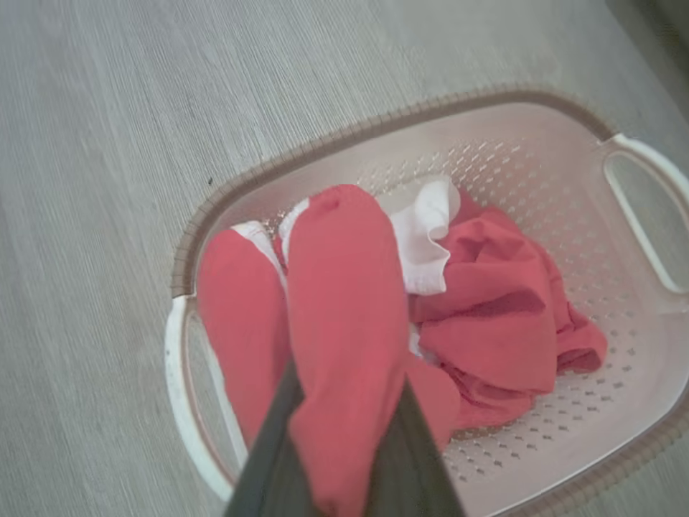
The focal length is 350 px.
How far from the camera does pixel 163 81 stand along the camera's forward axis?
0.402 m

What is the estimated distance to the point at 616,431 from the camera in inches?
7.91

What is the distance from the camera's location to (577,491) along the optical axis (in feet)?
0.586

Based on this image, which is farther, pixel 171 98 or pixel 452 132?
pixel 171 98

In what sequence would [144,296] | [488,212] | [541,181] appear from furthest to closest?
1. [144,296]
2. [488,212]
3. [541,181]

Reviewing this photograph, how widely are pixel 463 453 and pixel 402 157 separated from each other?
8.61 inches

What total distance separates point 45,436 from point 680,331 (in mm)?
530

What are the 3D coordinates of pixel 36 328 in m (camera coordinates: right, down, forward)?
(-0.312, 0.071, 0.355)

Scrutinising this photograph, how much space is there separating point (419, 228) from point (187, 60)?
1.185 feet

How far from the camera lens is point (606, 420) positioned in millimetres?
212

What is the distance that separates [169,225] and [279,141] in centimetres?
14.7

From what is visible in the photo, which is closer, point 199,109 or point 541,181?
point 541,181

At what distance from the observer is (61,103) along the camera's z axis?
39.7 centimetres

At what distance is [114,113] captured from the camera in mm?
395

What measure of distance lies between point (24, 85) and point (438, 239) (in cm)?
51.0

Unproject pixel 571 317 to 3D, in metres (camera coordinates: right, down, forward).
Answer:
(0.189, 0.049, 0.285)

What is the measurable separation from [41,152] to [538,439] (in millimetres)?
548

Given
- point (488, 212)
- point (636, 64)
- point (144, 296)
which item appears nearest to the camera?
point (488, 212)

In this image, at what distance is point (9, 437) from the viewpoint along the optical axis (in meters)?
0.337

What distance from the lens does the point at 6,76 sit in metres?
0.404

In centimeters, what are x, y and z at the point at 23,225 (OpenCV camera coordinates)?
(-34.4, -3.5, 37.2)

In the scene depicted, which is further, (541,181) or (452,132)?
(541,181)

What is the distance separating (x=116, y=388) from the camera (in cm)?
34.4
